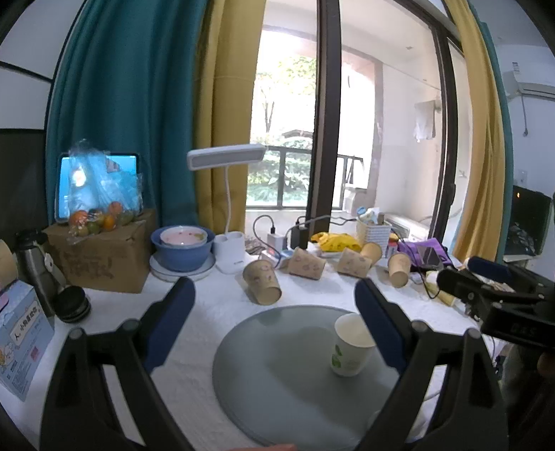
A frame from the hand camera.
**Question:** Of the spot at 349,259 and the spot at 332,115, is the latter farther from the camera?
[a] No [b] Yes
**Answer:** [b] Yes

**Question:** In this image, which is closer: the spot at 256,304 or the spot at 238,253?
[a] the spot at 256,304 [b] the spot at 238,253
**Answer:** [a] the spot at 256,304

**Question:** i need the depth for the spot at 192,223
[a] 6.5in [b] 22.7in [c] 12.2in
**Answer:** [b] 22.7in

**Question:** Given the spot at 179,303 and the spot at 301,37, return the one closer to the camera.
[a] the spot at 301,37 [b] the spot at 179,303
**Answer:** [b] the spot at 179,303

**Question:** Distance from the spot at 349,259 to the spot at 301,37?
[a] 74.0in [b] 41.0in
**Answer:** [b] 41.0in

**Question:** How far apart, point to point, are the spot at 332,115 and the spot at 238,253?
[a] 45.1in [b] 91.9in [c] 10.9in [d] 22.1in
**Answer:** [d] 22.1in

